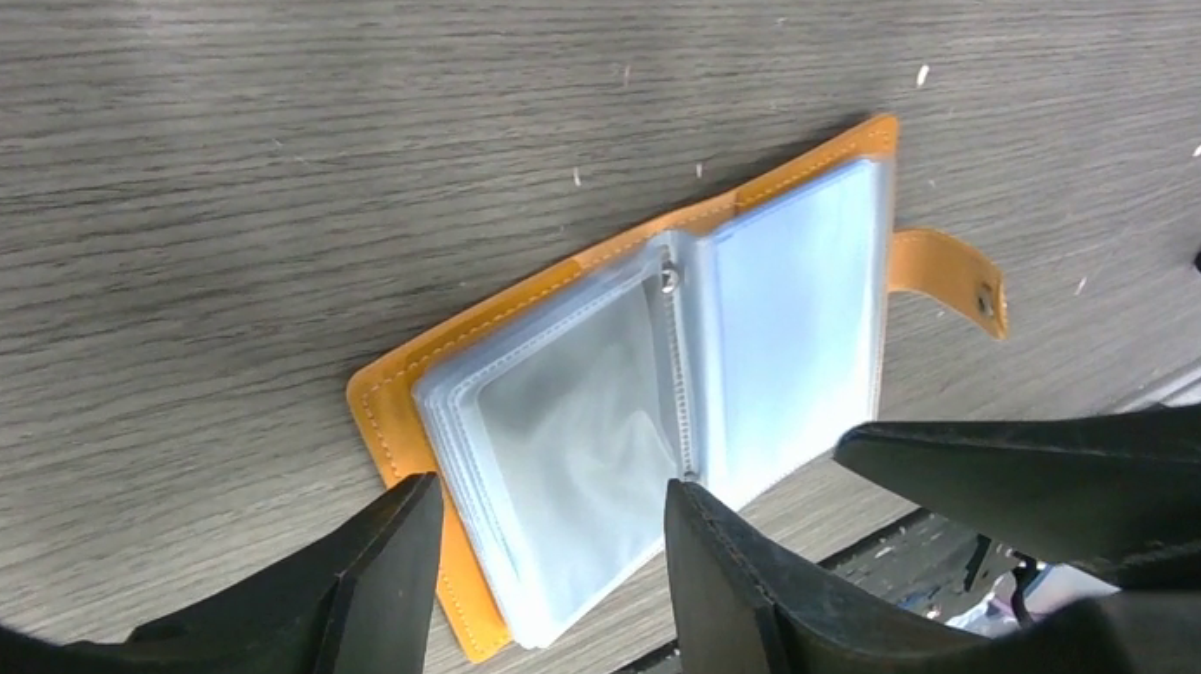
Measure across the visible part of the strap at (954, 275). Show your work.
Actual size ≈ 1.9 cm
Opposite edges: (943, 301), (968, 244)
Size in pixels = √((968 − 943)² + (301 − 244)²) = 62 px
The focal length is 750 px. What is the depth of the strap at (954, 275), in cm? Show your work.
Distance from the camera = focal length × actual size ÷ size in pixels = 750 × 1.9 ÷ 62 = 23.0 cm
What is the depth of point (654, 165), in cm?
16.8
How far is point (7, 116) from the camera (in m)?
0.102
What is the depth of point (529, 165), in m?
0.151
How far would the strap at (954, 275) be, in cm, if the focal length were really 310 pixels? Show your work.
Distance from the camera = focal length × actual size ÷ size in pixels = 310 × 1.9 ÷ 62 = 9.5 cm
